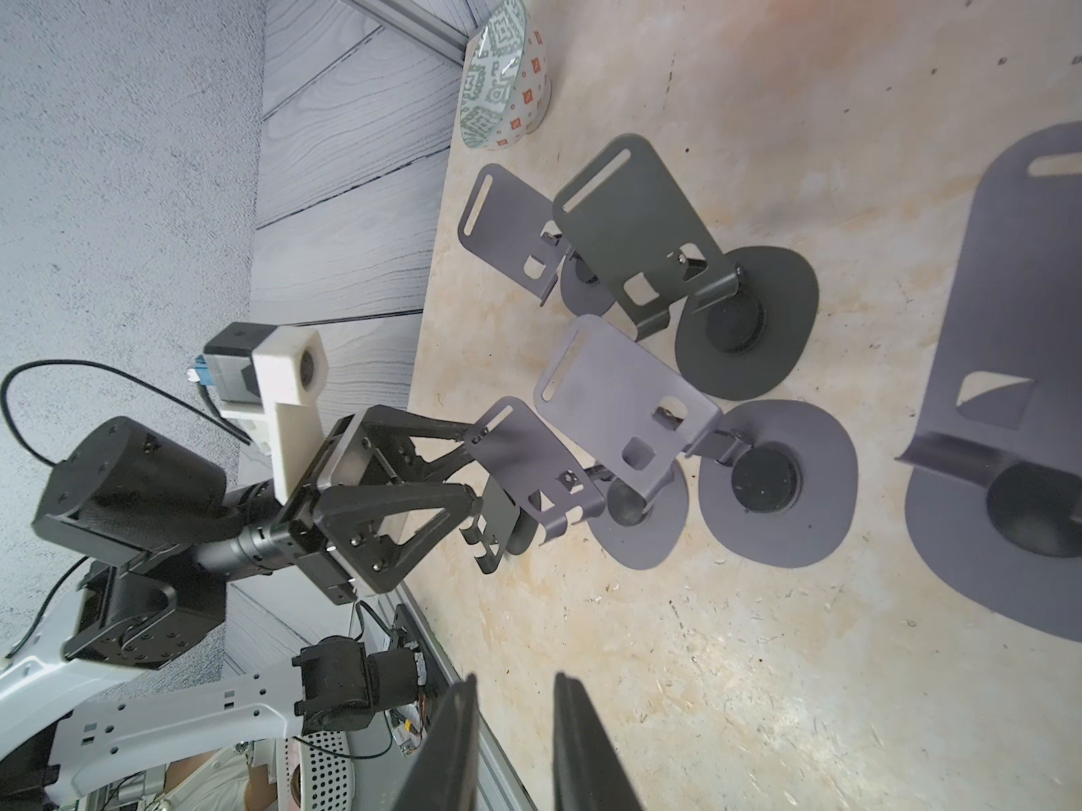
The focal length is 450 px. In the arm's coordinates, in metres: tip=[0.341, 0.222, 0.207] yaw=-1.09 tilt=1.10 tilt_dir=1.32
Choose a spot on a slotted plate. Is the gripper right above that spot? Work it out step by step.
Slotted plate: pixel (610, 392)
Going straight down, the gripper lands at: (882, 601)
Offset right in the picture ≈ -0.070 m
Offset up in the picture ≈ 0.089 m
Picture right, in the arm's axes = (cos(yaw), sin(yaw)) = (cos(-1.09), sin(-1.09)) = (0.462, -0.887)
Picture up, in the arm's axes = (-sin(yaw), cos(yaw)) = (0.887, 0.462)
Move = offset right × picture right + offset up × picture up = -0.070 × (0.462, -0.887) + 0.089 × (0.887, 0.462) = (0.047, 0.103) m
Goal = tip + move = (0.341, 0.222) + (0.047, 0.103) = (0.388, 0.325) m
Distance to move = √(0.047² + 0.103²) = 0.113 m
Lined up (within 0.02 m)? 0.113 ≥ 0.02, so no
